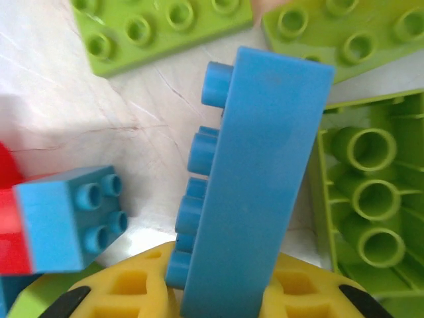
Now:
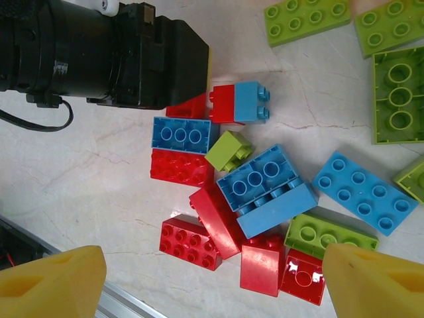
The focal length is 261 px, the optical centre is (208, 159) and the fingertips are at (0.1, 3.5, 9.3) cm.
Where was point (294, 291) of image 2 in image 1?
out of view
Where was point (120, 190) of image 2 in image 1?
out of view
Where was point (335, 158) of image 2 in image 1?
out of view
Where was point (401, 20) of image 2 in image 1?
[356, 28]
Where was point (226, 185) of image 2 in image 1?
out of view
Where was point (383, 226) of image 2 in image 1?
out of view
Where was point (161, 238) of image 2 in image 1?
out of view
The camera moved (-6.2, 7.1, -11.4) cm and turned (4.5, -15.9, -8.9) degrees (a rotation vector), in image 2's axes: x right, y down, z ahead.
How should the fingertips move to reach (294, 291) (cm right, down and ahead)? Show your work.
Same point in image 1: out of view, so can't triangulate
Depth by eye ~ 20.8 cm
Right of the camera = (x - centre x) * depth / focal length = (294 - 208) * 20.8 / 261 = 6.9 cm
Down from the camera = (y - centre y) * depth / focal length = (291 - 159) * 20.8 / 261 = 10.5 cm
From the fingertips = (right, down, depth) - fingertips = (6.9, 10.5, 20.8) - (0.1, 3.5, 9.3) = (6.8, 7.0, 11.5) cm
Between the fingers? no
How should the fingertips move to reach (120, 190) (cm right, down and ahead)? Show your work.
Same point in image 1: out of view, so can't triangulate
Depth by eye ~ 31.3 cm
Right of the camera = (x - centre x) * depth / focal length = (120 - 208) * 31.3 / 261 = -10.6 cm
Down from the camera = (y - centre y) * depth / focal length = (190 - 159) * 31.3 / 261 = 3.7 cm
From the fingertips = (right, down, depth) - fingertips = (-10.6, 3.7, 31.3) - (0.1, 3.5, 9.3) = (-10.7, 0.2, 22.0) cm
Between the fingers? no
